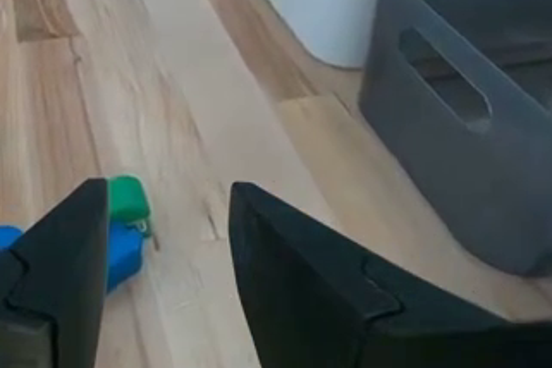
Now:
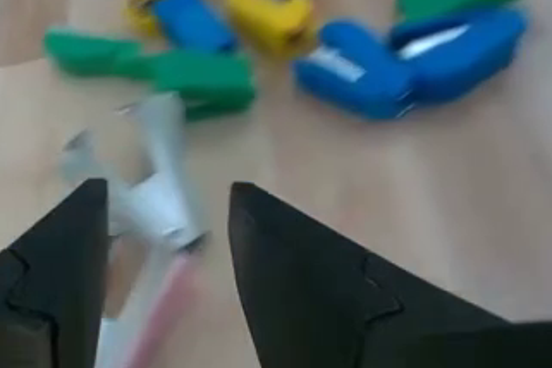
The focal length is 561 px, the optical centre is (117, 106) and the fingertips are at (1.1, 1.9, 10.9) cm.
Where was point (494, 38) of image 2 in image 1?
[128, 248]
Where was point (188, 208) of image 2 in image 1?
out of view
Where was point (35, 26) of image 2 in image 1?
out of view
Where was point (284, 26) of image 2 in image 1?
out of view
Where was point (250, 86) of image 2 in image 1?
out of view
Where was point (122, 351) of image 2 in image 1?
out of view
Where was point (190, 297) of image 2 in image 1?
out of view
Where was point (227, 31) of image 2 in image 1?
out of view
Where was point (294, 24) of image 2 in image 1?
out of view
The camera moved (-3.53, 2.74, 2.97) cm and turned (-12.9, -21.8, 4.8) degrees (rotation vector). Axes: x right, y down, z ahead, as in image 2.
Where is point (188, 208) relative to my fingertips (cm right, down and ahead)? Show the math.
Same point in image 1: out of view, so can't triangulate
Estimated depth ≈ 19.1 cm
Right of the camera = (x - centre x) × depth / focal length = (188 - 117) × 19.1 / 561 = 2.4 cm
Down from the camera = (y - centre y) × depth / focal length = (208 - 106) × 19.1 / 561 = 3.5 cm
Offset = (right, down, depth) - fingertips = (2.4, 3.5, 19.1) - (1.1, 1.9, 10.9) = (1.3, 1.6, 8.2) cm
Between the fingers? no
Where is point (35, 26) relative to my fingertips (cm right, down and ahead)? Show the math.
Same point in image 1: out of view, so can't triangulate
Estimated depth ≈ 28.9 cm
Right of the camera = (x - centre x) × depth / focal length = (35 - 117) × 28.9 / 561 = -4.2 cm
Down from the camera = (y - centre y) × depth / focal length = (26 - 106) × 28.9 / 561 = -4.1 cm
Offset = (right, down, depth) - fingertips = (-4.2, -4.1, 28.9) - (1.1, 1.9, 10.9) = (-5.3, -6.0, 18.0) cm
Between the fingers? no
